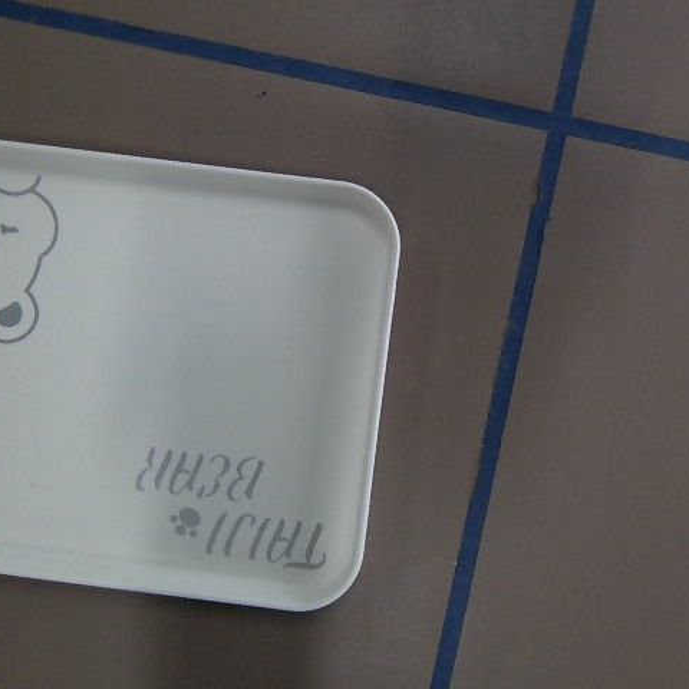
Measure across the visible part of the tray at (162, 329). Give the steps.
True span ~ 22.6 cm
Opposite edges: (121, 588), (172, 162)
Span in the image = sqrt((172 - 121)**2 + (588 - 162)**2) = 429 px
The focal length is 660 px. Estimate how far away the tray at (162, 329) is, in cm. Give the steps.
Depth = focal length * true span / span in the image = 660 * 22.6 / 429 = 34.8 cm
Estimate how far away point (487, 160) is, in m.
0.356
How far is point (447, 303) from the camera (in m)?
0.355
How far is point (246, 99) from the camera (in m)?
0.355
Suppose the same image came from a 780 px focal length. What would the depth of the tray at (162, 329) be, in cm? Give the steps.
Depth = focal length * true span / span in the image = 780 * 22.6 / 429 = 41.1 cm
